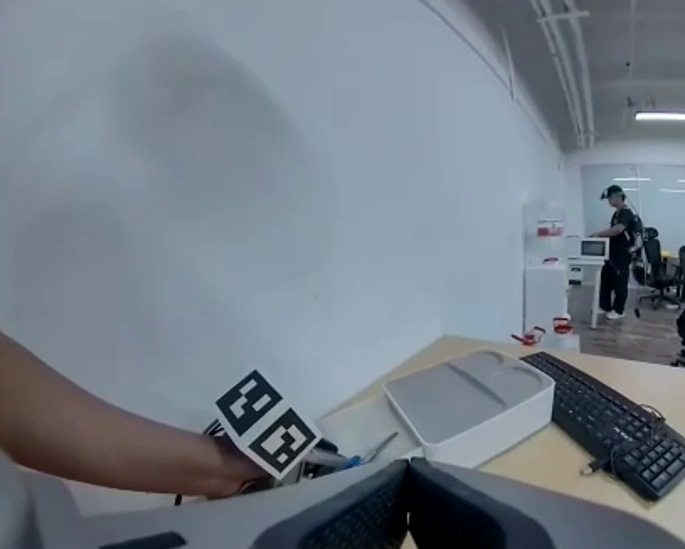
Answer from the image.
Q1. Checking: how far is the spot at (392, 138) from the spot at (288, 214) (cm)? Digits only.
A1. 39.4

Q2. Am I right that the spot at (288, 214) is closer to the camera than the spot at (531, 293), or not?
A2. yes

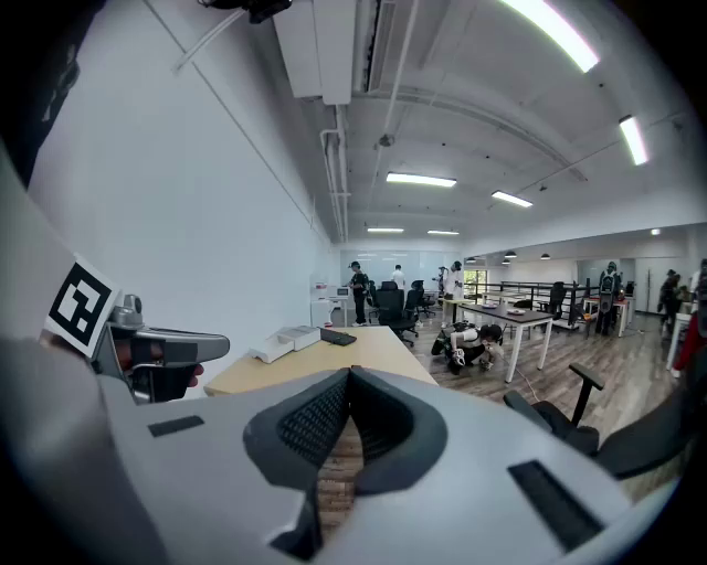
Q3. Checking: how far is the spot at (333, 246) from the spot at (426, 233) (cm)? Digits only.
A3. 323.4

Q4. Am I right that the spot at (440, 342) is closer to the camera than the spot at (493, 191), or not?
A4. yes

